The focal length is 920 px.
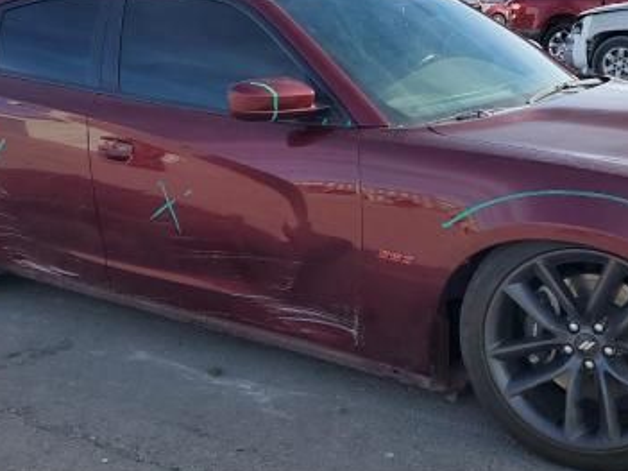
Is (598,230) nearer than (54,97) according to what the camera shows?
Yes

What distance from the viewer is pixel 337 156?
127 inches

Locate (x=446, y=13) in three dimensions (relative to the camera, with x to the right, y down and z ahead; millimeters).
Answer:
(590, -989, 4079)

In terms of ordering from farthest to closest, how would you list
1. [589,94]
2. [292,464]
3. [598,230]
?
[589,94]
[292,464]
[598,230]

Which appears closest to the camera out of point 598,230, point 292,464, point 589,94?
point 598,230

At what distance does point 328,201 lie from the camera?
325 centimetres

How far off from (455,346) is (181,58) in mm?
1614

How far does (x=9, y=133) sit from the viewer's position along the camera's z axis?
4305 millimetres

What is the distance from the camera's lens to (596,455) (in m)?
2.87

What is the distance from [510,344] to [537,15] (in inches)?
626

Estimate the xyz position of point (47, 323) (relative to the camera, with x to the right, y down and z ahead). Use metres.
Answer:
(-1.31, 0.43, 4.64)

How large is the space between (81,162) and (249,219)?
3.09 feet

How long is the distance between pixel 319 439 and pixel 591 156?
4.49 ft

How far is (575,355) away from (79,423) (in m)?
1.86

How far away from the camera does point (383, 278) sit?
125 inches

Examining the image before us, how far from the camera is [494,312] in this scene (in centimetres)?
297

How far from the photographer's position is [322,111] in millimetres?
3295

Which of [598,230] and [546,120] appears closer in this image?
[598,230]

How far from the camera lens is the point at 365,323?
10.8 ft

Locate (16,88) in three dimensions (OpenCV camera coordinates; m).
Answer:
(-1.35, -0.67, 4.31)

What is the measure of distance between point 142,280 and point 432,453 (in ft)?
4.94

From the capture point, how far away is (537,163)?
2.84m
